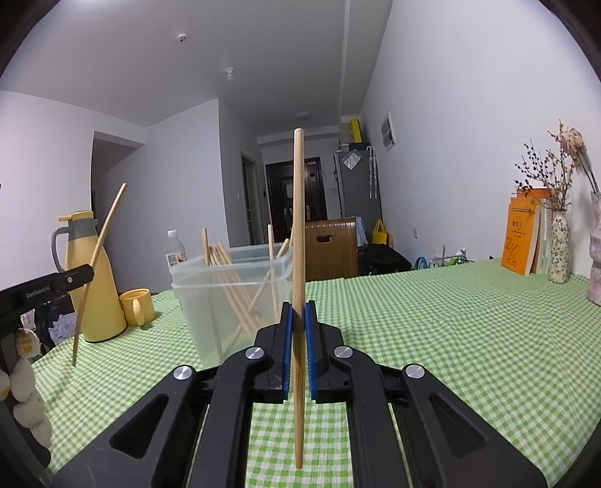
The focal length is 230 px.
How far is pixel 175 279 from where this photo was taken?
0.791 ft

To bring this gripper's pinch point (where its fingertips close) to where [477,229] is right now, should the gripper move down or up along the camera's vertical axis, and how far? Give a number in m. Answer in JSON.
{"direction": "up", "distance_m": 0.133}

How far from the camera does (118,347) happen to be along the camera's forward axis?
35.3cm

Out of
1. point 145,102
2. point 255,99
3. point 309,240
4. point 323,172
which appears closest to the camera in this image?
point 309,240

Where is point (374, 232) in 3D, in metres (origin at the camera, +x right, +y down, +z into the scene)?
(0.991, -0.216, 2.925)

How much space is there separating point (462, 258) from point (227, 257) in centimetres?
119.1

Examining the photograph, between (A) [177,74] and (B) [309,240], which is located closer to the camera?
(B) [309,240]

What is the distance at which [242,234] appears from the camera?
330.5 centimetres

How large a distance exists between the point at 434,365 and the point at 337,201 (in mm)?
4661

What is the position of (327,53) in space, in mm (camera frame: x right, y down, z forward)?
(304, -2098, 1815)

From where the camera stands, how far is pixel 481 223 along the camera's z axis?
0.85 meters

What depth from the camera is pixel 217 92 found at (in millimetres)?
2371

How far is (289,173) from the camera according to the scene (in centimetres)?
475.3

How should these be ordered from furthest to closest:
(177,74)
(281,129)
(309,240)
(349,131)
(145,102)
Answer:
1. (281,129)
2. (349,131)
3. (145,102)
4. (177,74)
5. (309,240)

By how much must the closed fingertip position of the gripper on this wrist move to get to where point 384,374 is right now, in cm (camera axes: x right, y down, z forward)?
(3.0, 0.9, -5.8)

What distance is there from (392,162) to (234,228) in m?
2.12

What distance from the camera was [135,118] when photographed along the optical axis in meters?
2.33

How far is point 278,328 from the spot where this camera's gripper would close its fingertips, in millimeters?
35

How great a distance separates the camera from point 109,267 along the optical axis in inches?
17.18

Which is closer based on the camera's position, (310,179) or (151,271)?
(151,271)

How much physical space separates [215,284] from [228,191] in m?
2.92

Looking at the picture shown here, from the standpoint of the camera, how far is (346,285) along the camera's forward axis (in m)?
0.65

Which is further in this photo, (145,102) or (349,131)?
(349,131)

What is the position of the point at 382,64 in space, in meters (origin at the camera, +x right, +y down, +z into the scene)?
(0.819, -1.824, 1.625)

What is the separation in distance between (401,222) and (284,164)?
3.28m

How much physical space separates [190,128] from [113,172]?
173.6 centimetres

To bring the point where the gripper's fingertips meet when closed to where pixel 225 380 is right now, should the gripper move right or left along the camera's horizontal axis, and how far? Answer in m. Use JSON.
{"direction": "left", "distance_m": 0.024}
